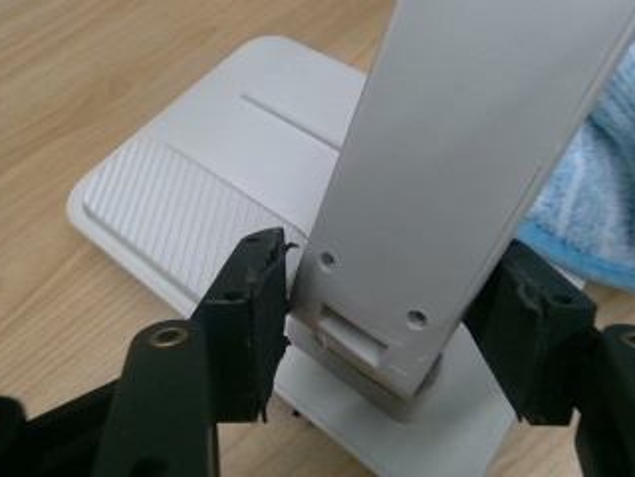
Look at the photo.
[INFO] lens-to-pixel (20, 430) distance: 5.6cm
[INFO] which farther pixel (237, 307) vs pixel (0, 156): pixel (0, 156)
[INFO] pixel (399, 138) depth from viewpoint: 7.4cm
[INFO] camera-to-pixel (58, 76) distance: 22.5cm
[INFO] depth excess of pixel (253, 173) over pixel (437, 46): 9.4cm
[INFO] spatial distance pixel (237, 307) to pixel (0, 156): 19.3cm
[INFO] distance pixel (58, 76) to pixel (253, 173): 13.9cm
